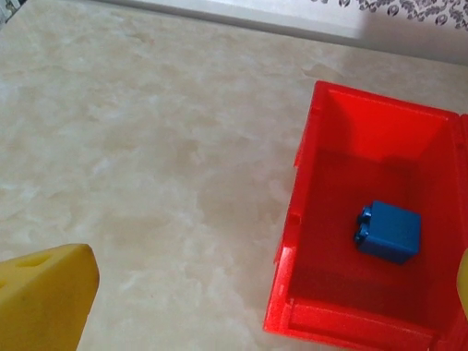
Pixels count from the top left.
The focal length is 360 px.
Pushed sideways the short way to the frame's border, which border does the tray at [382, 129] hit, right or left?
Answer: right
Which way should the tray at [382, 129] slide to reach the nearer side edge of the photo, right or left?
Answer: right
